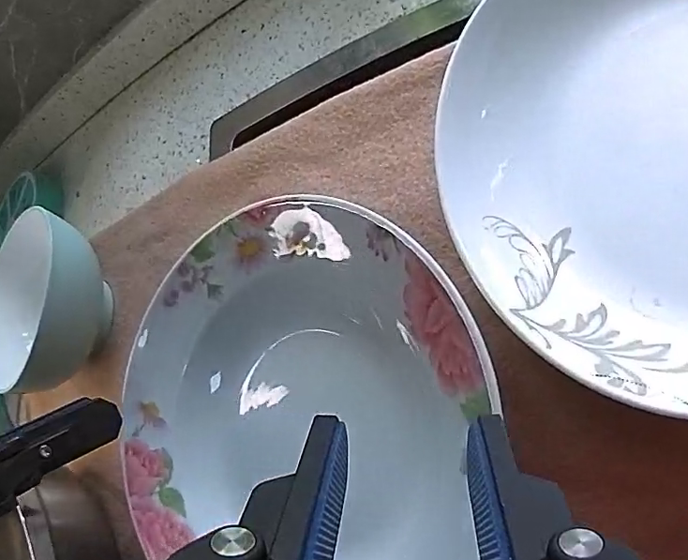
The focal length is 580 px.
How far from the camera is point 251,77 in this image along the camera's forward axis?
35.2cm

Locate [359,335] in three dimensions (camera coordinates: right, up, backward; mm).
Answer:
(6, -20, -213)

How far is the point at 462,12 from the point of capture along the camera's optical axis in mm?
262

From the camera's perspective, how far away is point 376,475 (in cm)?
20.1

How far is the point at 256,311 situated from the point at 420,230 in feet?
0.248

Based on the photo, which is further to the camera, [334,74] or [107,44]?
[107,44]

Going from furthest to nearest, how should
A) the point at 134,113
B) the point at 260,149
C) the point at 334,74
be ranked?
the point at 134,113 > the point at 334,74 > the point at 260,149

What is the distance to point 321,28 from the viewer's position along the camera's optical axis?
324mm

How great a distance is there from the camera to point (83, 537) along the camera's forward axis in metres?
0.252

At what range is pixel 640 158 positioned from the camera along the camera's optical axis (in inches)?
6.60

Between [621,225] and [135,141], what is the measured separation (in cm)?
36.8

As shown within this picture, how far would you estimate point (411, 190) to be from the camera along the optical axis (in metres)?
0.218

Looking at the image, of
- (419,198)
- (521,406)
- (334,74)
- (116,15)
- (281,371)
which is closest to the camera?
(521,406)

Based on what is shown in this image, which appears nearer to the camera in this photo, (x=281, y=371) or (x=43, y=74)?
(x=281, y=371)

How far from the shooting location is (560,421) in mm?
166

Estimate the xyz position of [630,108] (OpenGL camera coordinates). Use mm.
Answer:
(96, 59, -173)

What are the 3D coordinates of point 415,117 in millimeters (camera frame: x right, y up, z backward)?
(28, 66, -227)

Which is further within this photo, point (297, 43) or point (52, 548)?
point (297, 43)

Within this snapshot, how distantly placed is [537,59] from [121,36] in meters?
0.334

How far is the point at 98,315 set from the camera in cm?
30.7

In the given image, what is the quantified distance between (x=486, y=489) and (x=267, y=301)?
0.155 meters

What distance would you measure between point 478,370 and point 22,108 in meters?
0.504
